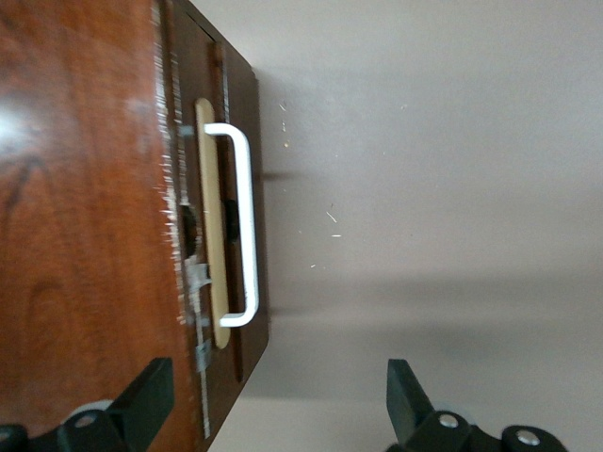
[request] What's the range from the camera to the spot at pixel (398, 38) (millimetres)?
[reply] 402
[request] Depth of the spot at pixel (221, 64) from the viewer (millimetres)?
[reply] 318
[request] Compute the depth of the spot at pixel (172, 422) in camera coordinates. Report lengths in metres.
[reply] 0.265
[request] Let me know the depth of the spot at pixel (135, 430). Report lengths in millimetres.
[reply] 119
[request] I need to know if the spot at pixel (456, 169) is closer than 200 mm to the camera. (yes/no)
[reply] no
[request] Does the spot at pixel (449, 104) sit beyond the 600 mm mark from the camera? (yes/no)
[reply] no
